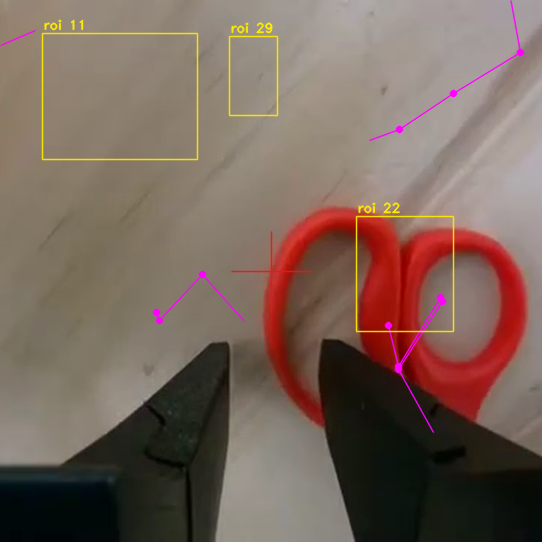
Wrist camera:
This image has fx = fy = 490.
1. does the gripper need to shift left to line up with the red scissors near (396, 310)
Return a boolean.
False
